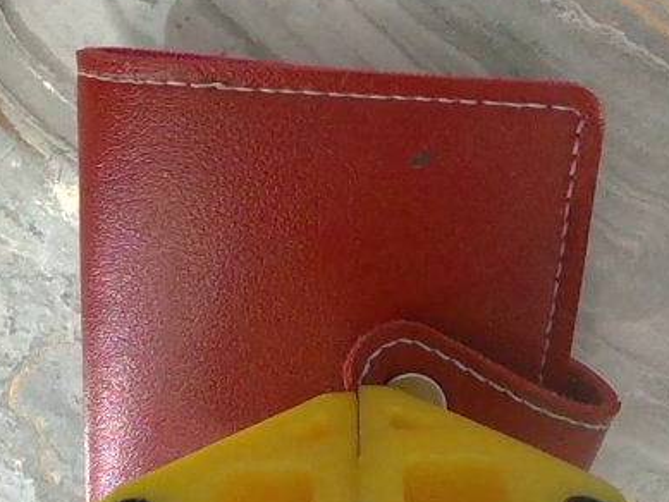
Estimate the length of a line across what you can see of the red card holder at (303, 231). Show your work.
Actual span ≈ 7.2 cm
Opposite edges: (84, 276), (584, 258)
Apparent span = √((584 − 84)² + (276 − 258)²) = 500 px
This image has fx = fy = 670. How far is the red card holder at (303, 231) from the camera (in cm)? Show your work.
Depth = focal length × actual span / apparent span = 670 × 7.2 / 500 = 9.6 cm
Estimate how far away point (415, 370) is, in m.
0.090
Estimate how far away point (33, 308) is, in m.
0.123
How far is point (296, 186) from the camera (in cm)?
9.1
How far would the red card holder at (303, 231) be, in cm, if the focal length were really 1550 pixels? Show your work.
Depth = focal length × actual span / apparent span = 1550 × 7.2 / 500 = 22.3 cm
